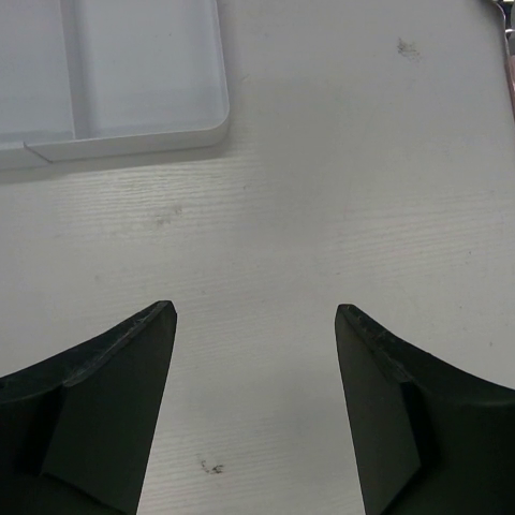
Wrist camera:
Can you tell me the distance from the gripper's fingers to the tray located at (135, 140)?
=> About 18.7 centimeters straight-line.
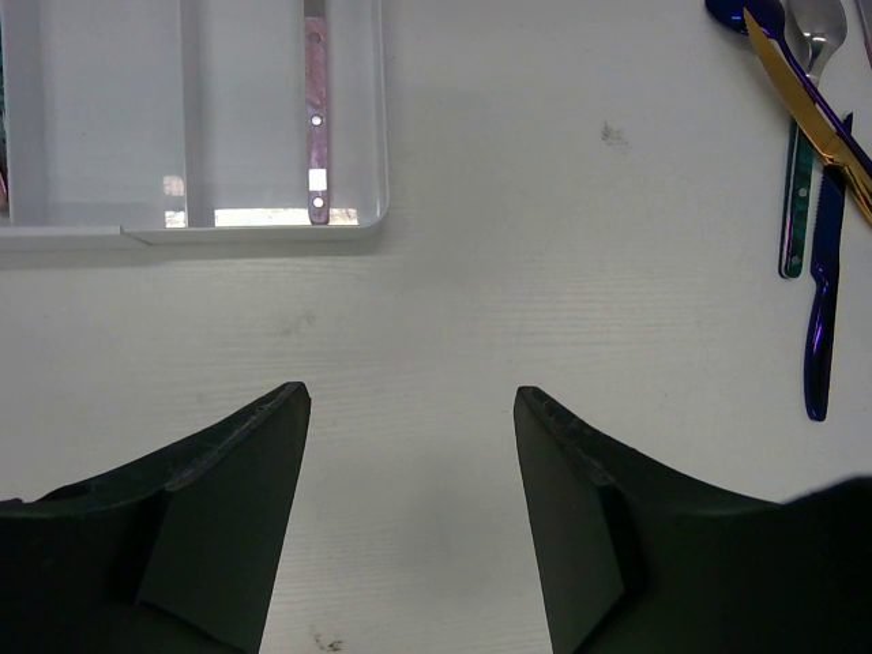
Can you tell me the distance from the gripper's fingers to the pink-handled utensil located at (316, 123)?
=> About 21.8 centimeters straight-line.
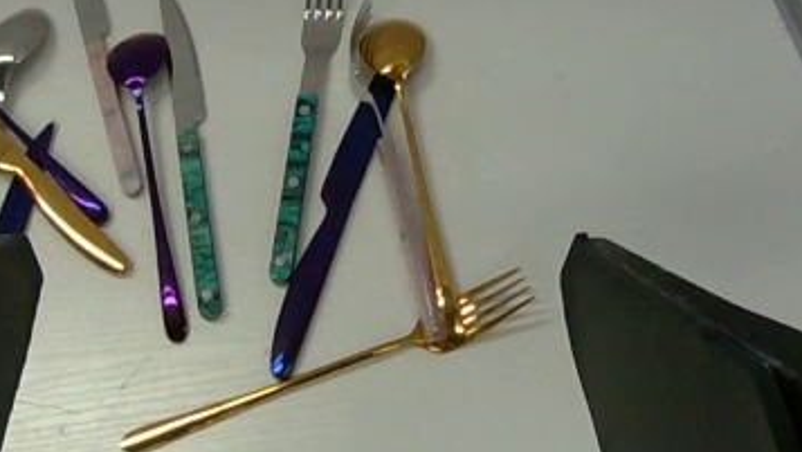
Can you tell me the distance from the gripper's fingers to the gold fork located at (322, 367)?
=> About 29.9 centimeters straight-line.
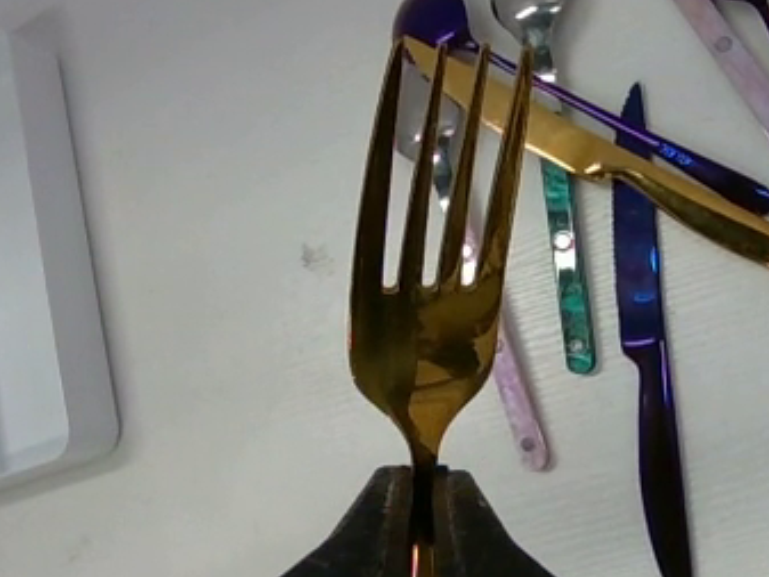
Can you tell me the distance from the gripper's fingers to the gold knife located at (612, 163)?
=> About 26.5 centimeters straight-line.
